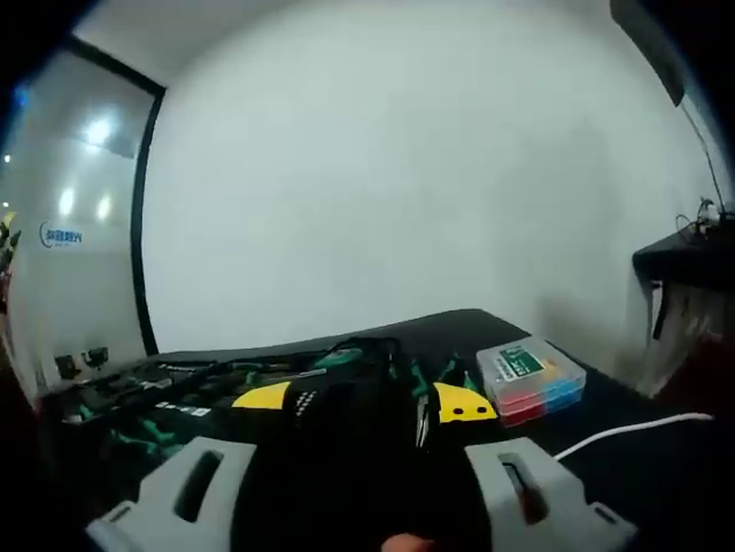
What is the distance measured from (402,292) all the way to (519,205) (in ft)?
1.316

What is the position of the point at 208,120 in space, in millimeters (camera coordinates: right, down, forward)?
(-653, -647, 704)

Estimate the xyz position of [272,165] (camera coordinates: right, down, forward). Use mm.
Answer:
(-282, -337, 654)

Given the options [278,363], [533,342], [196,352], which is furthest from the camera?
[196,352]

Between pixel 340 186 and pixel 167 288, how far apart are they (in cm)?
79.6

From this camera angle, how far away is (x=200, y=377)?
0.289 m

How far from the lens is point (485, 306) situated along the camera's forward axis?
0.564m

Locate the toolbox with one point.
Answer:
(138, 397)

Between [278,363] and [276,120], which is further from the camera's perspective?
[276,120]

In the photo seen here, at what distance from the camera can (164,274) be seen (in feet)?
2.441

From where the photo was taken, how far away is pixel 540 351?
0.180m

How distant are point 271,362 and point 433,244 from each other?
0.451m

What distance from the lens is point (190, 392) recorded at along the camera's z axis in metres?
0.230

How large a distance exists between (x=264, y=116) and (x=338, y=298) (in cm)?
66.8

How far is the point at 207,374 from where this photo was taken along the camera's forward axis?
0.307 metres

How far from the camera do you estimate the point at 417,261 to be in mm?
592

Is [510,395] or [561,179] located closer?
[510,395]

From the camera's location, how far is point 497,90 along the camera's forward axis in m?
0.525
